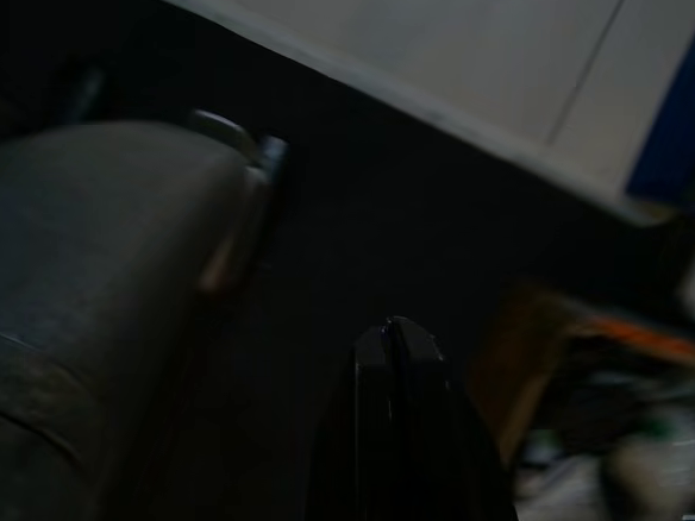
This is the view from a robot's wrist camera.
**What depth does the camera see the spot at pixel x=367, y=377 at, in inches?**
Close to 3.3 inches.

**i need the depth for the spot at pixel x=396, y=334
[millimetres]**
Roughly 95 millimetres from the viewpoint.

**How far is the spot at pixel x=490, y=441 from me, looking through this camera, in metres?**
0.078 metres or so.

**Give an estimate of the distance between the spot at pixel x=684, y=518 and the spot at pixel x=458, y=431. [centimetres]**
Straight line: 39.2 centimetres.

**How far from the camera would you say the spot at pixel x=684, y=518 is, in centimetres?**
Approximately 35.1 centimetres.

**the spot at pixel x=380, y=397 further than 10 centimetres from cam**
no

